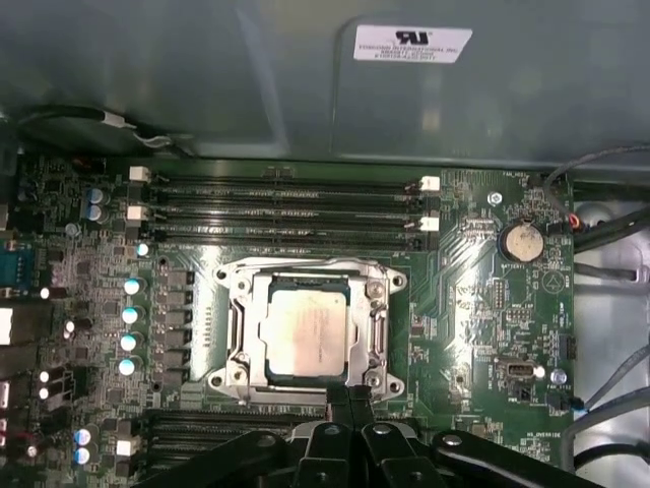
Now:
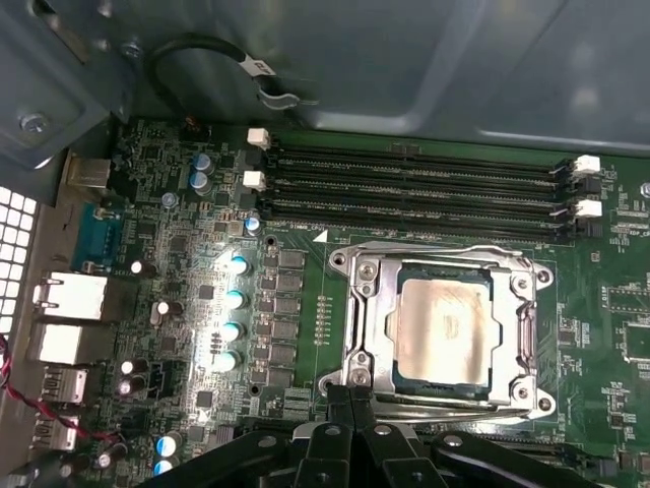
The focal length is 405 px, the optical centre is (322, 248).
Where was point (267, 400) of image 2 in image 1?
[167, 394]
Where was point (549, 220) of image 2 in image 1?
[404, 231]
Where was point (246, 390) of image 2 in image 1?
[149, 388]
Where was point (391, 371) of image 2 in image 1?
[264, 368]
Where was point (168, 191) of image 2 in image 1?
[70, 222]
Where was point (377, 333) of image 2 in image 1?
[252, 337]
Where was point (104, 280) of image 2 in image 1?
[9, 311]
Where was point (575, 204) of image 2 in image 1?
[418, 220]
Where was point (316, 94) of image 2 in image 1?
[189, 131]
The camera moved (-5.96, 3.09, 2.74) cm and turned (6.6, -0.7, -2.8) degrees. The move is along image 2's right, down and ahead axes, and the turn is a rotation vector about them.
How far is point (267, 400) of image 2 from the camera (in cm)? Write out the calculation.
In image 1: (167, 394)
Lens distortion: small
Corrected for the turn = (167, 394) rotated by (-6.6, 0.7, 2.8) degrees = (157, 440)
Parallax in x = 157 - 267 = -110 px
Pixels from centre = 157 - 322 = -165 px
Depth = (focal length * move right - pixels from centre * move ahead) / parallax = (405 * (-5.96) - (-165) * 2.74) / (-110) = (-2413.8 - (-452.1)) / (-110) = -1961.7 / (-110) = 17.8 cm
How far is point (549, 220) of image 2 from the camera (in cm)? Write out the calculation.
In image 1: (404, 231)
Lens distortion: small
Corrected for the turn = (404, 231) rotated by (-6.6, 0.7, 2.8) degrees = (409, 282)
Parallax in x = 409 - 549 = -140 px
Pixels from centre = 409 - 322 = 87 px
Depth = (focal length * move right - pixels from centre * move ahead) / parallax = (405 * (-5.96) - 87 * 2.74) / (-140) = (-2413.8 - 238.38) / (-140) = -2652.18 / (-140) = 18.9 cm
